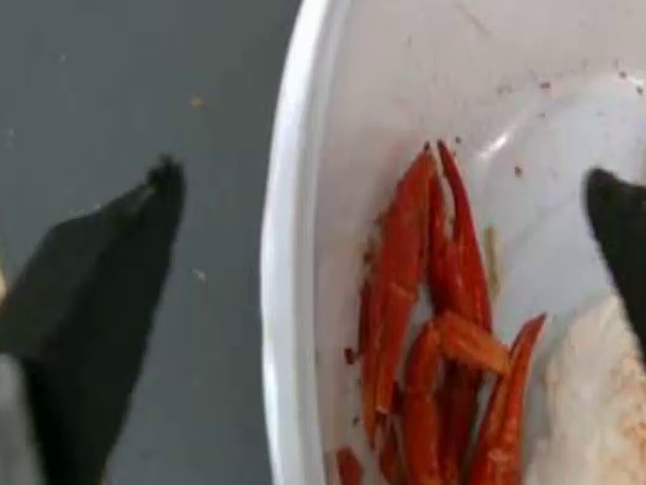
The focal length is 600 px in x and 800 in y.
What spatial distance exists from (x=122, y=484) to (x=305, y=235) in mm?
100

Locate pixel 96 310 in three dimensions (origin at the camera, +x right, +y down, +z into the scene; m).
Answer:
(-0.035, 0.008, 0.095)

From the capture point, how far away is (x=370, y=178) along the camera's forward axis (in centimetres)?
16.4

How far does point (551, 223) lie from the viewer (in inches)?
7.50

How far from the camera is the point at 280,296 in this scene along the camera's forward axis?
0.101 metres

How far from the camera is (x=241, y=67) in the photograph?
21.4 centimetres

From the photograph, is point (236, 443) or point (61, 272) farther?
point (236, 443)

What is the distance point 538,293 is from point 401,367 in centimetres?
5.0

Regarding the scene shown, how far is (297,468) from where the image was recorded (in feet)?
0.312

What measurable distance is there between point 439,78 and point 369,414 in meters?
0.075

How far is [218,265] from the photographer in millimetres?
192

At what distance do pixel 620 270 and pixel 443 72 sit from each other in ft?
0.247

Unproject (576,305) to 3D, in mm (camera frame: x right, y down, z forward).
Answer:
(78, 14, 181)

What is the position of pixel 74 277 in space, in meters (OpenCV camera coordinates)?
(-0.038, 0.004, 0.094)

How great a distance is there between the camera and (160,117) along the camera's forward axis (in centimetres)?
20.5

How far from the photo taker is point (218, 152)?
0.202m

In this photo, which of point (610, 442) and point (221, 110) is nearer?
point (610, 442)

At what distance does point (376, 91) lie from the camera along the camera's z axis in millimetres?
153

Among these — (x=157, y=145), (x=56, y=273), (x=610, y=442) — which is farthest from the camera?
(x=157, y=145)

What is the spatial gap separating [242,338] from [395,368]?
5.2 cm

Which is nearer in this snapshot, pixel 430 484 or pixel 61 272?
pixel 61 272

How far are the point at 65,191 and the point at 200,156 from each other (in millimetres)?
43

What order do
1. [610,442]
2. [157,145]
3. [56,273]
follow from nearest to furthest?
[56,273] → [610,442] → [157,145]
